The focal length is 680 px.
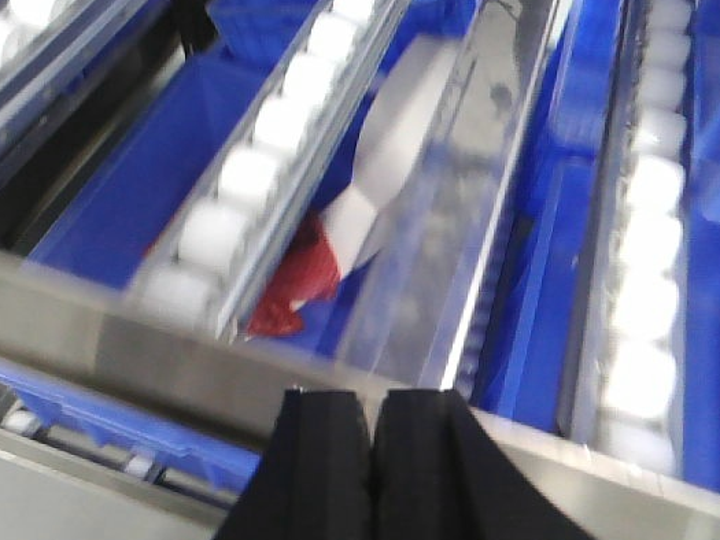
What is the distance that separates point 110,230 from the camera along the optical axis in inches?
32.79

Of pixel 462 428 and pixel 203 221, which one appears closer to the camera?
pixel 462 428

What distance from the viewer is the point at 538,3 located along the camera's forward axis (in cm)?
34.4

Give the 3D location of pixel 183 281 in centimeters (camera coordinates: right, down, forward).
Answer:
(-7.7, 0.5, 29.8)

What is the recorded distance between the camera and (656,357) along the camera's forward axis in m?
0.27

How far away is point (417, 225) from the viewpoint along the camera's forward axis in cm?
29.4

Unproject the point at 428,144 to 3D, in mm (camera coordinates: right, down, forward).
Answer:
(32, -59, 317)

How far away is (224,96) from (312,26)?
0.56 meters

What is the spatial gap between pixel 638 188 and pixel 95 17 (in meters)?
0.30

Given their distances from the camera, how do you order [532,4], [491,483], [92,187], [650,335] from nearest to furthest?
1. [491,483]
2. [650,335]
3. [532,4]
4. [92,187]

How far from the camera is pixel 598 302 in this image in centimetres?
30.7

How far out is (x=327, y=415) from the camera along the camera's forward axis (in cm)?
11.1

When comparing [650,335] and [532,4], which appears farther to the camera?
[532,4]

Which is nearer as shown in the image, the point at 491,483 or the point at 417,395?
the point at 491,483

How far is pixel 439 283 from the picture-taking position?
0.947 ft

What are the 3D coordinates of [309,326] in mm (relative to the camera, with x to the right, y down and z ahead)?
(-66, 74, 882)

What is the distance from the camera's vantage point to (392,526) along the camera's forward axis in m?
0.09

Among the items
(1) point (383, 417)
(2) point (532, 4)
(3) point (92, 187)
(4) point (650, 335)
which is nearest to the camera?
(1) point (383, 417)

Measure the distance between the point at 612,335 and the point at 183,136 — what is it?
75.4cm

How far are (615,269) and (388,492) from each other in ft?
0.80

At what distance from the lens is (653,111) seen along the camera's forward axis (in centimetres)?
33.9

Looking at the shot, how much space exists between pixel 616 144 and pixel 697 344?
53.1 cm

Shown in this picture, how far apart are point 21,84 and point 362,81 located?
6.74 inches
